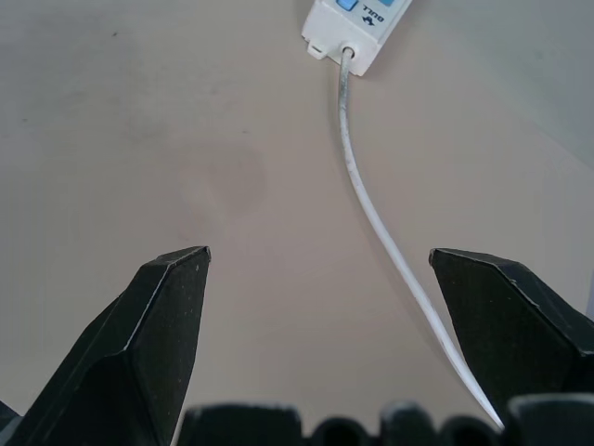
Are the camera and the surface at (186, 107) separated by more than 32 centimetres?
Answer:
no
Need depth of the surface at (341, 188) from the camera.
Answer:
25.9 centimetres
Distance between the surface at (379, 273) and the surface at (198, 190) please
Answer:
13.2 centimetres
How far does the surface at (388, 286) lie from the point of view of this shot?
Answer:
24.8 centimetres
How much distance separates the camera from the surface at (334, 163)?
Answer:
26.4 centimetres
